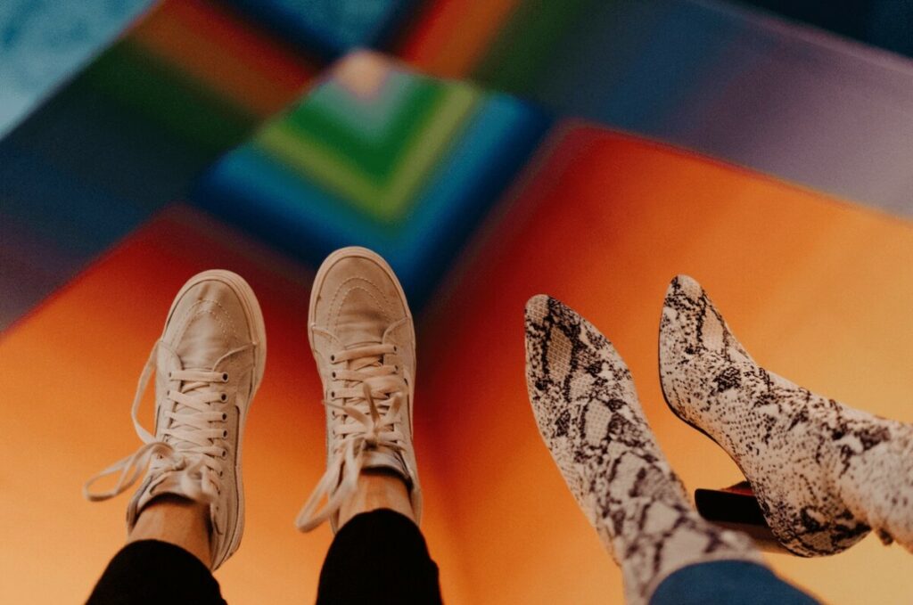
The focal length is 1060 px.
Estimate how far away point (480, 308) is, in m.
1.167
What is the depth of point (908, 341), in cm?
104.0
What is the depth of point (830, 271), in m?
1.088
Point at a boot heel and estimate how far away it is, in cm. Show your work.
Location: (737, 513)
Endpoints: (696, 489), (789, 551)
Size in pixels = sqrt((789 - 696)**2 + (551 - 489)**2) = 112 px
Real size ~ 8.8 cm
Depth = focal length * real size / size in pixels = 1060 * 8.8 / 112 = 83.3 cm
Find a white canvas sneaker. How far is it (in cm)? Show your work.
Location: (198, 407)
Endpoints: (212, 566), (223, 273)
Size in pixels = sqrt((223 - 212)**2 + (566 - 273)**2) = 293 px
Real size ~ 26.3 cm
Depth = focal length * real size / size in pixels = 1060 * 26.3 / 293 = 95.1 cm
